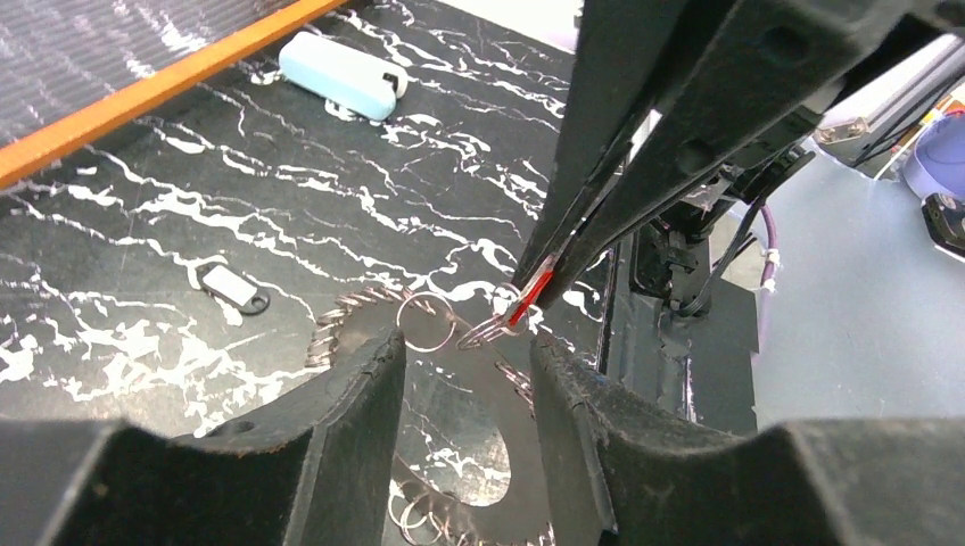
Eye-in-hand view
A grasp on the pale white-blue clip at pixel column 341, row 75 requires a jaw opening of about 0.051 metres.
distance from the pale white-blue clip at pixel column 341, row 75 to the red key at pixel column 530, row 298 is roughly 0.342 metres
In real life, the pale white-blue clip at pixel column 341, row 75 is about 0.105 metres long.
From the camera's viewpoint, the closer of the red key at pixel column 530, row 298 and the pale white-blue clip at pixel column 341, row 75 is the red key.
